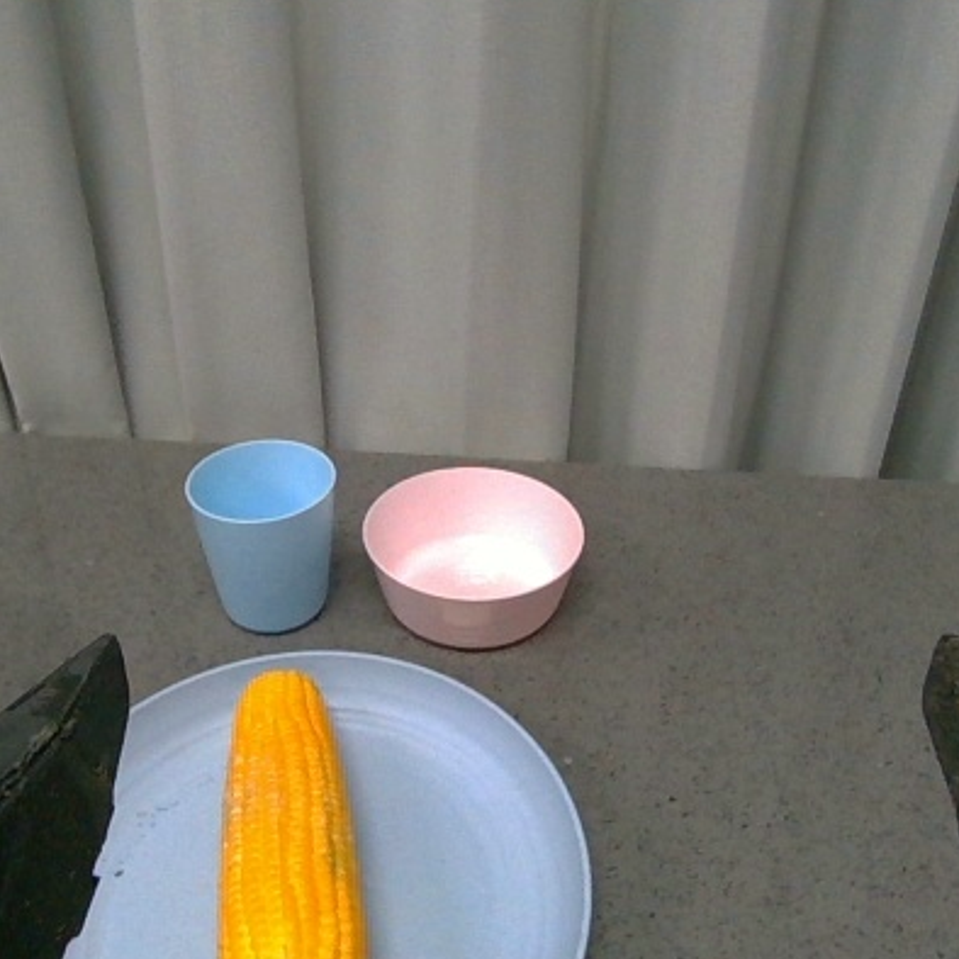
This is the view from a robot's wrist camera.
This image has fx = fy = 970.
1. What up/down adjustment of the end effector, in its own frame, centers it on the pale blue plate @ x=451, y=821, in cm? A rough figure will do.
Down 27 cm.
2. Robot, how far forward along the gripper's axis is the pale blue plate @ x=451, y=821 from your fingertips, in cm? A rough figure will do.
Approx. 20 cm.
